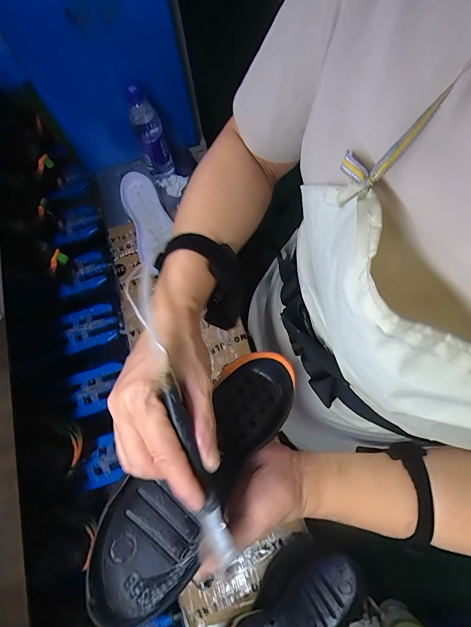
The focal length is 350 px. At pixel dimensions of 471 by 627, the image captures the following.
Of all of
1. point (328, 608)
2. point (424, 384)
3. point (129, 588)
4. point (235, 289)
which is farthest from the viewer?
point (328, 608)

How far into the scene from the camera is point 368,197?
0.21m

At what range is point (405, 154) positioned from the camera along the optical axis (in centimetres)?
19.1

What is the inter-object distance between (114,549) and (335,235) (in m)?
0.30

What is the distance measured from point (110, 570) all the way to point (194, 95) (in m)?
0.91

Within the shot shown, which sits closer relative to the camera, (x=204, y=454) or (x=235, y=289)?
(x=204, y=454)

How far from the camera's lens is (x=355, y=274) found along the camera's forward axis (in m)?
0.21

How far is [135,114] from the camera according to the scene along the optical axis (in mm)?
725

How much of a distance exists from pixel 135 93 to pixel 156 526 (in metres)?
0.73

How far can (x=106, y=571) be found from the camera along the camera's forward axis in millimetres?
273

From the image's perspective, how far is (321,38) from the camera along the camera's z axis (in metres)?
0.24

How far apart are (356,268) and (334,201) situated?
0.07 m

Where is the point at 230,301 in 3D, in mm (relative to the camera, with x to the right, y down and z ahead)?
(-5, -13, 369)

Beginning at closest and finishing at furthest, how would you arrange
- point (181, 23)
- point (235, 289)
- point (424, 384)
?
point (424, 384) → point (235, 289) → point (181, 23)

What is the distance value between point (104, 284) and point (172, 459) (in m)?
0.70

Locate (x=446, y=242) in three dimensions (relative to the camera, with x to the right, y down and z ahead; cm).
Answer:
(12.1, -4.1, 20.0)

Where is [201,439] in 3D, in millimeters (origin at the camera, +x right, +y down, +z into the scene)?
(-25, 91, 253)

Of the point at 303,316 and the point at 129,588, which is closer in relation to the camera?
the point at 129,588

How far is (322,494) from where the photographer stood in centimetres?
32.3

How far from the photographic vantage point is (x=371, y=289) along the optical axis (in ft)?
0.62

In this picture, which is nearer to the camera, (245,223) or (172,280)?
(172,280)

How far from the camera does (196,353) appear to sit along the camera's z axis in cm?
27.3

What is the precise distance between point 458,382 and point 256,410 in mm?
203
